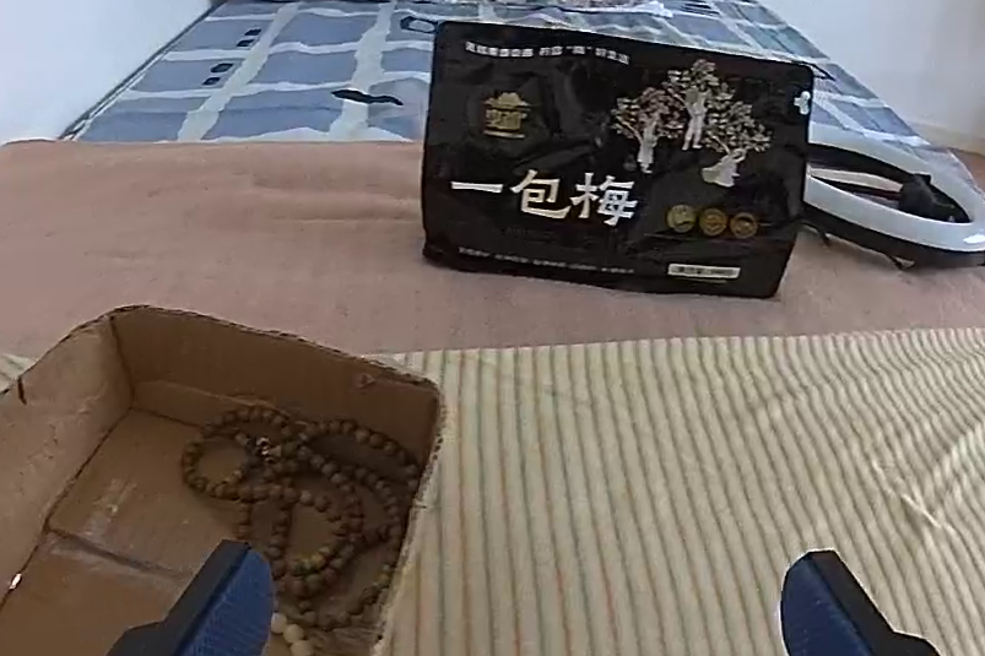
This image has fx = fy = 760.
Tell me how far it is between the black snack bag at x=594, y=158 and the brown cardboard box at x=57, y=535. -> 35.8 cm
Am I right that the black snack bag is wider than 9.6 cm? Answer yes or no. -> yes
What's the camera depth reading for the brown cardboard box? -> 27.2 cm
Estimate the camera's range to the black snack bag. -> 44.8 cm
